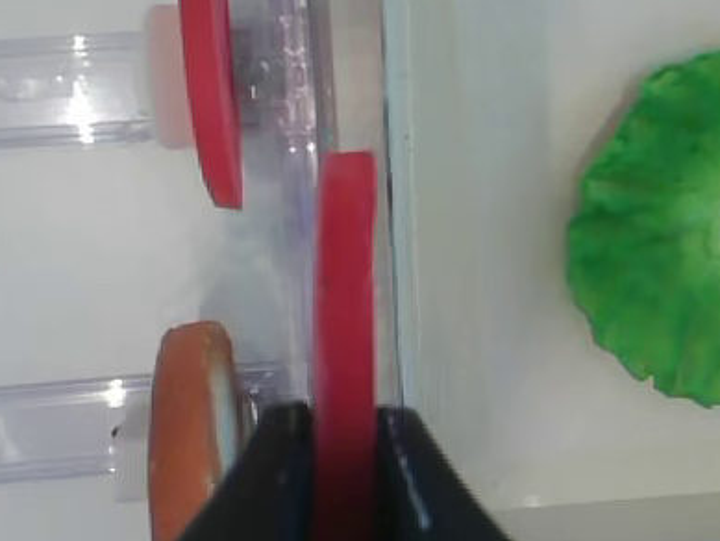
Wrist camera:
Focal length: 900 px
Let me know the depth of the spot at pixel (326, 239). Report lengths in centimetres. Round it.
11 centimetres from the camera.

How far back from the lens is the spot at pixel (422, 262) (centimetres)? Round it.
The depth is 31 centimetres.

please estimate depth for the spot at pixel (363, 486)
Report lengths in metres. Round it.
It's 0.10 metres away.

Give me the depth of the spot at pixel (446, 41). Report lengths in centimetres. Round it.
Somewhere near 30 centimetres.

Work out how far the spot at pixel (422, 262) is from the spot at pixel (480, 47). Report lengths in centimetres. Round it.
Roughly 7 centimetres.

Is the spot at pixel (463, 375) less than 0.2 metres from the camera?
No

